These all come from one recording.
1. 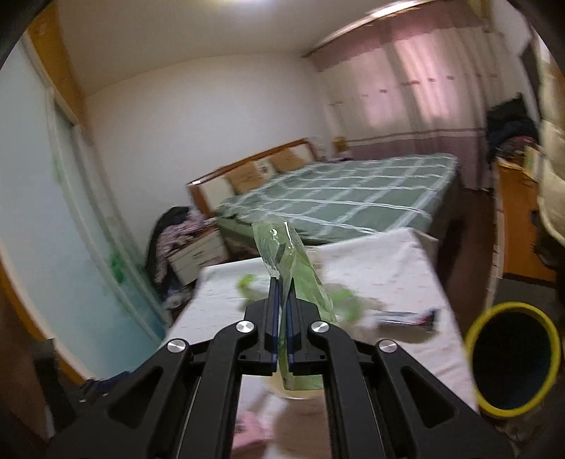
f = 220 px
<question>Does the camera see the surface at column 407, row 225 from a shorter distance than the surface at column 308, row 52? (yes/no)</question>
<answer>yes</answer>
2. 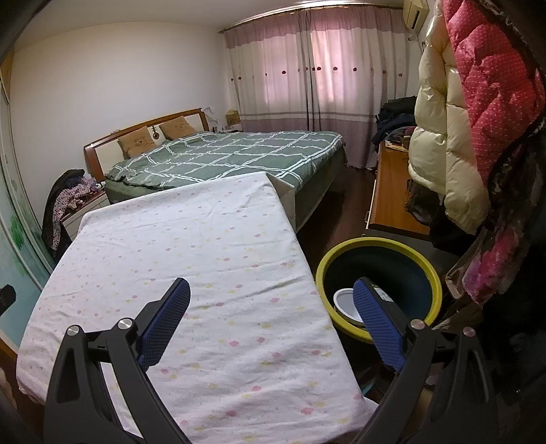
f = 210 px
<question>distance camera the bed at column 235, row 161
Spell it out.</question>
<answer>one hundred forty-seven centimetres</answer>
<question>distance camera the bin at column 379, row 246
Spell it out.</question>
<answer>forty centimetres</answer>
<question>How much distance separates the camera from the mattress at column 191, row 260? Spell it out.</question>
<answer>thirty-three centimetres</answer>
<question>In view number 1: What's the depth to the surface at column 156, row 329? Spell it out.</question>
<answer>one hundred thirty-five centimetres</answer>
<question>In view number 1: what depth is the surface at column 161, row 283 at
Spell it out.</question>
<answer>one hundred ninety-eight centimetres</answer>
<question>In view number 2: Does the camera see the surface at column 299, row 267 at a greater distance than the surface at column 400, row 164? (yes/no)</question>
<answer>no</answer>
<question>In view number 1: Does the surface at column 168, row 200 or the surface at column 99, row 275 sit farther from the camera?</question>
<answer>the surface at column 168, row 200</answer>
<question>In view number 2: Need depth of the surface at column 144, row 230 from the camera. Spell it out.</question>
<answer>forty-three centimetres</answer>
